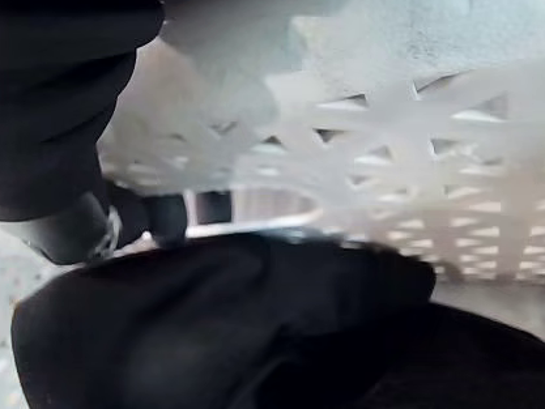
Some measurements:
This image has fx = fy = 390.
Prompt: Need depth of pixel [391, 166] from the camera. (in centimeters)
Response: It's roughly 10.1cm from the lens.

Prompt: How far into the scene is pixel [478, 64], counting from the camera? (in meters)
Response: I'd say 0.066m.

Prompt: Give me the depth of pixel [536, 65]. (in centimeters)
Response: About 6.6cm.

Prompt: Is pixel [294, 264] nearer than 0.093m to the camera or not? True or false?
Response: false

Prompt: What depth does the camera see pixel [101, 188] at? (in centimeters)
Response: Roughly 8.9cm.

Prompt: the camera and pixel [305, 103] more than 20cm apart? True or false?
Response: false

